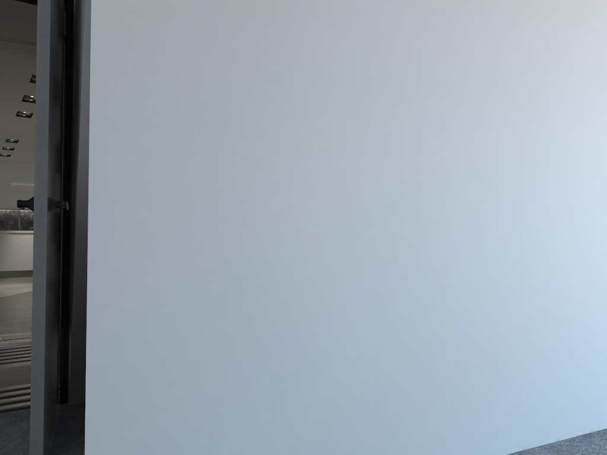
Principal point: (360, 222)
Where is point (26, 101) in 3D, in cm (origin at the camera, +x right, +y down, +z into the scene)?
(-407, -148, 636)

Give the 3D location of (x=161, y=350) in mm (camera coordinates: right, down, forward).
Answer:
(-552, 355, 1443)

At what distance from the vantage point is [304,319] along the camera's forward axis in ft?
5.40

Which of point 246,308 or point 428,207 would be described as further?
point 428,207

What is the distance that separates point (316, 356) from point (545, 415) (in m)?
1.07

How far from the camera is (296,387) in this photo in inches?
64.0

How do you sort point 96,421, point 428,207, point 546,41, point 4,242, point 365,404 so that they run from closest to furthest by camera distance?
point 96,421 → point 365,404 → point 428,207 → point 546,41 → point 4,242

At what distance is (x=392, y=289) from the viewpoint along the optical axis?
5.90 feet

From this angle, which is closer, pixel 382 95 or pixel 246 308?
pixel 246 308

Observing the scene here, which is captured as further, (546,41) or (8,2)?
(8,2)

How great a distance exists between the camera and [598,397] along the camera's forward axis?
2.28 m

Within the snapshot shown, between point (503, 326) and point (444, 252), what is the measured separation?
16.1 inches

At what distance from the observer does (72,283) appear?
95.1 inches

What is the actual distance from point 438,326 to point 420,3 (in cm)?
117

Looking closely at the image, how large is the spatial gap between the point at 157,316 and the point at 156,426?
0.30 metres

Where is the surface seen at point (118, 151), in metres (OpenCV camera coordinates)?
(-0.65, -0.19, 1.41)

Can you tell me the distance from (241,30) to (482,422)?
1615 mm

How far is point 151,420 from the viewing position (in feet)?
4.68

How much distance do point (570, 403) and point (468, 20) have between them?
1.62m

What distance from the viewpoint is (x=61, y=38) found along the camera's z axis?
8.20ft

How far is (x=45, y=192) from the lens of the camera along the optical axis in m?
1.83

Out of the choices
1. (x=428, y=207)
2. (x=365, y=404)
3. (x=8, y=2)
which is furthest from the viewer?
(x=8, y=2)

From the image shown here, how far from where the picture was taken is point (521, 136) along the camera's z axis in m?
2.11
